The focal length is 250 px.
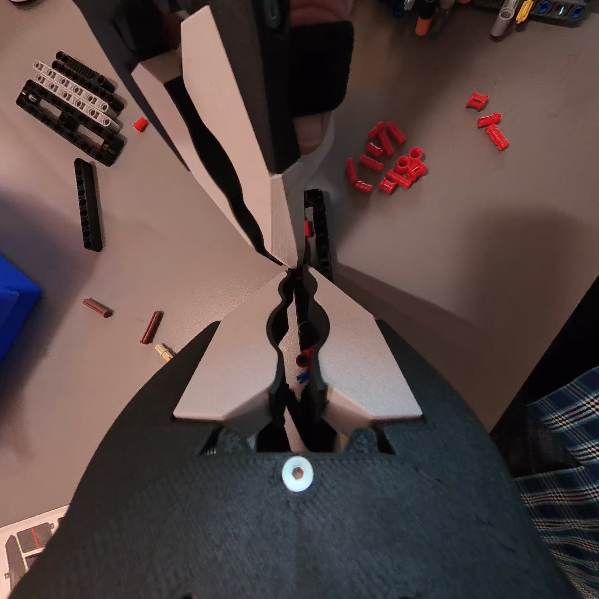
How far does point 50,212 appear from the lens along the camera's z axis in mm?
201

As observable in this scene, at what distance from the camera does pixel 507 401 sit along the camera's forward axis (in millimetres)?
136

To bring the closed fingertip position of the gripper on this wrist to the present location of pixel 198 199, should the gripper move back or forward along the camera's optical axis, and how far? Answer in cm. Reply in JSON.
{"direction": "forward", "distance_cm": 2.6}

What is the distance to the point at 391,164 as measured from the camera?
6.06 inches

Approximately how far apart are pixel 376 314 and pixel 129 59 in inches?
6.21

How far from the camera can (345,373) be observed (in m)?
0.075

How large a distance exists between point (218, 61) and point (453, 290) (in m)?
0.146

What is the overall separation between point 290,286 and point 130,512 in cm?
9.7

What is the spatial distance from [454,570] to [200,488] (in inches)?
1.71

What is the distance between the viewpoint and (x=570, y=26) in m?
0.139

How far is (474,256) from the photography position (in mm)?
142

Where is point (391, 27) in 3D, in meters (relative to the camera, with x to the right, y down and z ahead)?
(0.058, -0.170, 0.157)

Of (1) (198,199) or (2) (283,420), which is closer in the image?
(2) (283,420)

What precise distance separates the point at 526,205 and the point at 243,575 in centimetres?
19.2

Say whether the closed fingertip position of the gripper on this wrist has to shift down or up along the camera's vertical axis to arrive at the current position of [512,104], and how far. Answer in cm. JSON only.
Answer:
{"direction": "up", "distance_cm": 9.5}

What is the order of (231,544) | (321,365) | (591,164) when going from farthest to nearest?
(591,164)
(321,365)
(231,544)

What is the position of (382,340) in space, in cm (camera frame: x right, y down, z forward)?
(2.9, 1.4, 8.6)

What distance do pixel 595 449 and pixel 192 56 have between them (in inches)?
11.15

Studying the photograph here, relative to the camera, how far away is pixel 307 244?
0.160 m

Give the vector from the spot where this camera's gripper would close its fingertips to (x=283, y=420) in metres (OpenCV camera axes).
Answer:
(-0.010, 0.090, 0.004)

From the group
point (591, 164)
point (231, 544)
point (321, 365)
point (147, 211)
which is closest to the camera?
point (231, 544)

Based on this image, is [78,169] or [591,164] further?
[78,169]

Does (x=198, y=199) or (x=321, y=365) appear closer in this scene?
(x=321, y=365)

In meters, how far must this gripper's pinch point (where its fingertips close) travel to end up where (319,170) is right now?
0.069

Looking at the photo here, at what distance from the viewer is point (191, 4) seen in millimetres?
61

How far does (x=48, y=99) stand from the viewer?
0.196 meters

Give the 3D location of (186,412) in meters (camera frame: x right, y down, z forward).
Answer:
(-0.029, 0.029, 0.064)
